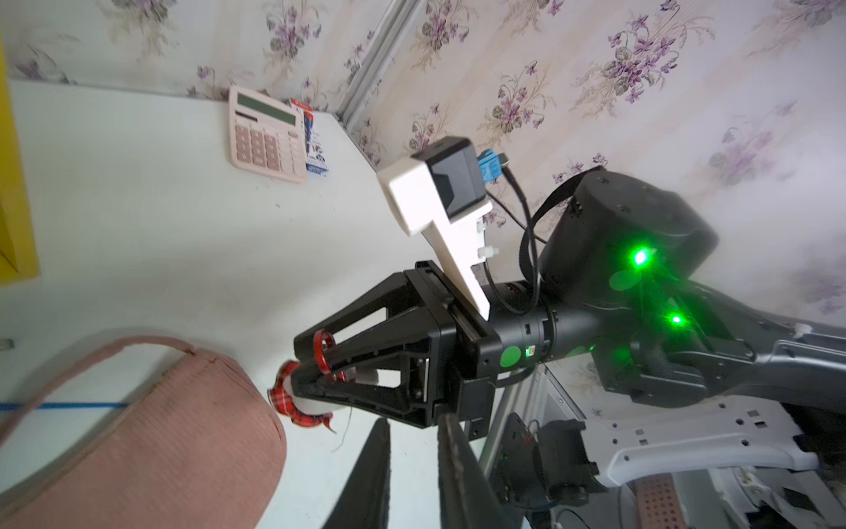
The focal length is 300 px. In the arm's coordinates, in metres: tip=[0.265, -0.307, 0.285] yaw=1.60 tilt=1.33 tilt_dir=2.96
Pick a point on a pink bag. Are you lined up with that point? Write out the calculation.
Pink bag: at (183, 465)
Spot straight below the gripper: (216, 515)
Offset right in the picture ≈ -0.035 m
Offset up in the picture ≈ 0.026 m
Picture right, in the arm's axes = (cos(yaw), sin(yaw)) = (cos(1.60), sin(1.60)) = (-0.029, 1.000)
Picture up, in the arm's axes = (-sin(yaw), cos(yaw)) = (-1.000, -0.029)
Move = offset right * picture right + offset up * picture up = -0.035 * (-0.029, 1.000) + 0.026 * (-1.000, -0.029) = (-0.025, -0.036) m
Goal = tip + move = (0.265, -0.307) + (-0.025, -0.036) = (0.240, -0.343) m
Length of the move = sqrt((-0.025)^2 + (-0.036)^2) = 0.044 m
Lined up (within 0.02 m)? 0.044 >= 0.02, so no
